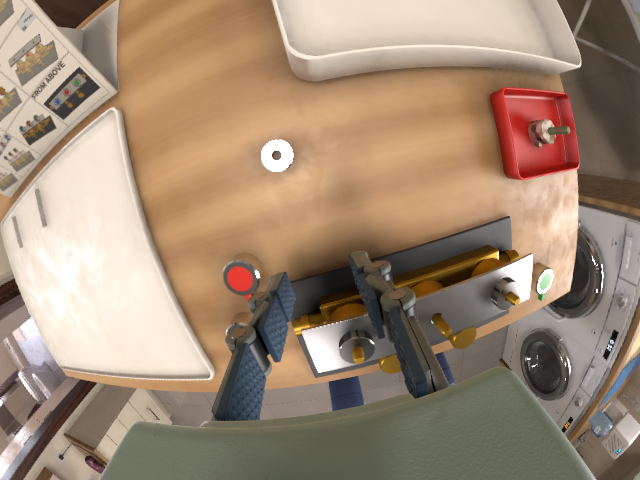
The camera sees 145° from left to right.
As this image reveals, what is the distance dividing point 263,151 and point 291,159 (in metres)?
0.029

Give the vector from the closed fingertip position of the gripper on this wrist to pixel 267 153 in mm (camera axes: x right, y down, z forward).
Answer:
(-52, -117, 65)

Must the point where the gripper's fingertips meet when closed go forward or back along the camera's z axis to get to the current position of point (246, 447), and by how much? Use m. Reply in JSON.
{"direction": "back", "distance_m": 0.132}

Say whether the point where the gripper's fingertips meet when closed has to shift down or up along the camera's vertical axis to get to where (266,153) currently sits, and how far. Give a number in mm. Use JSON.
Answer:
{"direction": "up", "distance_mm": 117}

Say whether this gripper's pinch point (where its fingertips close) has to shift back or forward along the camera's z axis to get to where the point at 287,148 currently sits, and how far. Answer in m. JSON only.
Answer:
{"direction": "forward", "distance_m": 0.064}

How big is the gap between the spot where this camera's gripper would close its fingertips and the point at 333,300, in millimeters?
95

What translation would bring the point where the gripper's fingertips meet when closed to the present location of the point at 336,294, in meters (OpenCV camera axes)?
(0.017, 0.025, 0.100)

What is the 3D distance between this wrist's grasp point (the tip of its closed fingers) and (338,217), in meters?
0.112

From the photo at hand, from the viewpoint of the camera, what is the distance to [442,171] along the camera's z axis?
0.814 feet

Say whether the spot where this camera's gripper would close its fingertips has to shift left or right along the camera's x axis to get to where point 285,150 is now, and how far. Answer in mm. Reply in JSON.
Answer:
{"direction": "left", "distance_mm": 34}

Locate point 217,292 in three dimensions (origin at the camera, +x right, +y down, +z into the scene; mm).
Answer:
(-124, 64, 284)

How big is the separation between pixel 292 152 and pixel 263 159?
0.029m

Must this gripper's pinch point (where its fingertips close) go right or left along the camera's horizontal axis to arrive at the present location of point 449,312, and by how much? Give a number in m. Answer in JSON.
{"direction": "right", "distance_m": 0.123}

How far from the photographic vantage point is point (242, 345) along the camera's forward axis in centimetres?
10.3

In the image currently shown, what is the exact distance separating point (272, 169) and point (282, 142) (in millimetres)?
28

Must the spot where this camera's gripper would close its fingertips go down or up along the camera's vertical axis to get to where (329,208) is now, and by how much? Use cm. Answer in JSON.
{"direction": "up", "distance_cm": 6.6}

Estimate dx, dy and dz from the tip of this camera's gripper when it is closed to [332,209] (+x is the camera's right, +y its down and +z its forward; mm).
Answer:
(12, -65, 92)

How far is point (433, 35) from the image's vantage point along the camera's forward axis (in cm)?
20.1

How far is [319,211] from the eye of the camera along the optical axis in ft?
0.853

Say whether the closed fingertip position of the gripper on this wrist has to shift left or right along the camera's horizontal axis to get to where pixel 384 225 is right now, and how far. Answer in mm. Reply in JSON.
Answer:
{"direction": "right", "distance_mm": 68}
